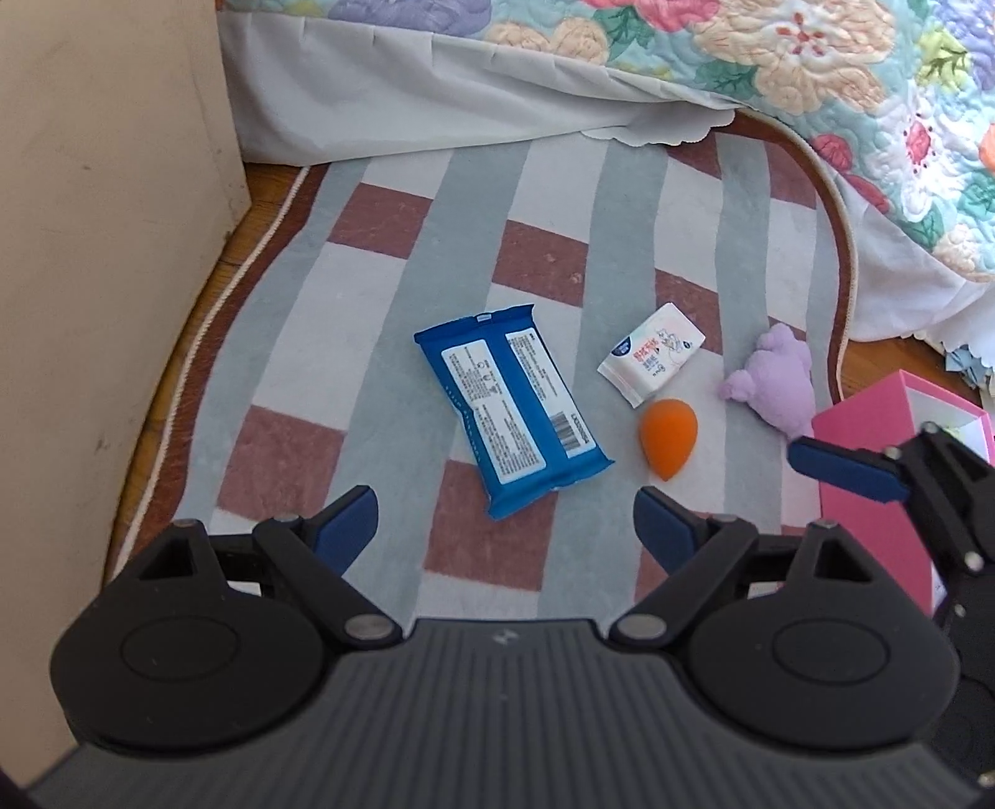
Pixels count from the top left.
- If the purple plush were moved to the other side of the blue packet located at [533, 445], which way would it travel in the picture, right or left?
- left
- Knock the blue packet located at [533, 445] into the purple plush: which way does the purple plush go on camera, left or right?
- right
